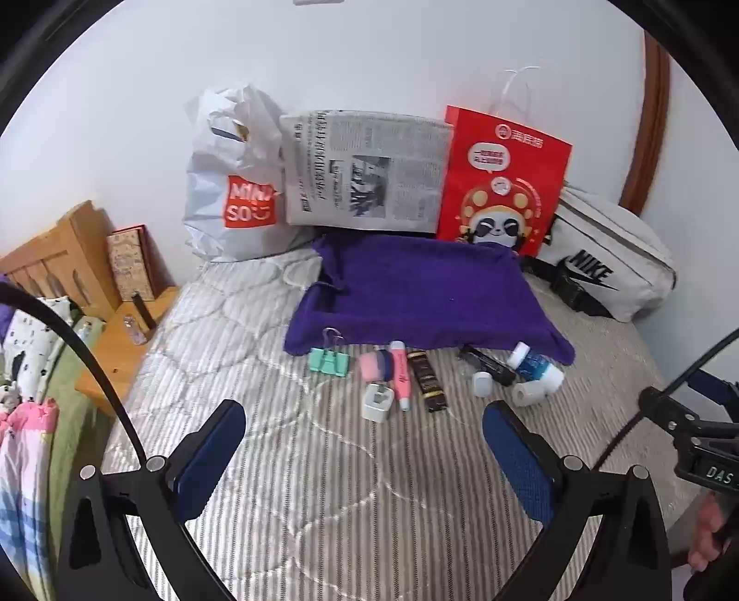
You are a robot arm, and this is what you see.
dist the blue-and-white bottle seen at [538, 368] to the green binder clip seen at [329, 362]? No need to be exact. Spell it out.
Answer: twenty-five centimetres
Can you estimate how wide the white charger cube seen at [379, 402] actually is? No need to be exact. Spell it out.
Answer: three centimetres
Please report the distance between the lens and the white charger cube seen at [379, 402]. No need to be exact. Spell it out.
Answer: twenty-six centimetres
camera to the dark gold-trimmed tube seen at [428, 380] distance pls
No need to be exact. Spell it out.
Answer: thirty centimetres
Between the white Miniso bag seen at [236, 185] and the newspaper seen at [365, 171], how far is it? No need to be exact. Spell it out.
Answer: twenty centimetres
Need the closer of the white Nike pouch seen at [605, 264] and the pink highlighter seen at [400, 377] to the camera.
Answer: the pink highlighter
